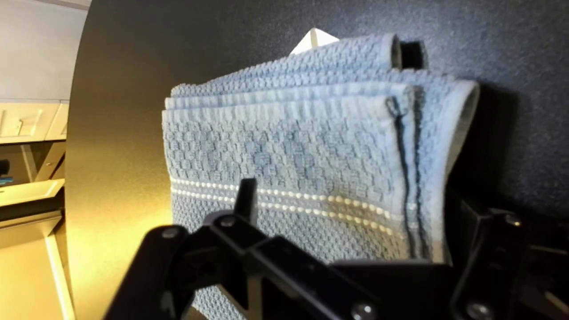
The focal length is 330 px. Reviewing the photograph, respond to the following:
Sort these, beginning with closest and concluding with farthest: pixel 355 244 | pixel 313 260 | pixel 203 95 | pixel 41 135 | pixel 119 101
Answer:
pixel 313 260, pixel 355 244, pixel 203 95, pixel 119 101, pixel 41 135

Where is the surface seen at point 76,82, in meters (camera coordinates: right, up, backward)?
(-0.315, 0.118, -0.490)

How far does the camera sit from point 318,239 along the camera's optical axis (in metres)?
0.19

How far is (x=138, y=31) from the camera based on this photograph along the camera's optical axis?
0.35m

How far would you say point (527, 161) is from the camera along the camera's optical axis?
0.467 ft

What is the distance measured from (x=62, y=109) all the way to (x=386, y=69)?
2.19 m

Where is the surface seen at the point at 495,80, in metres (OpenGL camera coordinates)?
(0.094, 0.037, -0.146)

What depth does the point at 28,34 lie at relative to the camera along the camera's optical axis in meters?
1.61

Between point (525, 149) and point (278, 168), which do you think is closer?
point (525, 149)

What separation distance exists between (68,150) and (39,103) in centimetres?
157.3

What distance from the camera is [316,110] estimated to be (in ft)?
0.57

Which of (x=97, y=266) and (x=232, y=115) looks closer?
(x=232, y=115)

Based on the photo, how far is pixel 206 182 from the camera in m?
0.25

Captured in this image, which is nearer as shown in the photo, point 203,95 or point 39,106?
point 203,95

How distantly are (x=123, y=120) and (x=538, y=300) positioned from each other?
1.367 feet

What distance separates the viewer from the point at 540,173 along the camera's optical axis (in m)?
0.14

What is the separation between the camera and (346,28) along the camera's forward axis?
0.19 metres

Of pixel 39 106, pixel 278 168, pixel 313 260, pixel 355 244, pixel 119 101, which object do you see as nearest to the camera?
pixel 313 260

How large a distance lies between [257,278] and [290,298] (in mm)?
16

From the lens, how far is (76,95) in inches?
19.57

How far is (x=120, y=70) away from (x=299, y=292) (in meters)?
0.40

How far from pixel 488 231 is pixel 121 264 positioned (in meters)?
0.48

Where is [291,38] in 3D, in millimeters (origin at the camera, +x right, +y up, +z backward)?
(3, 82, -217)
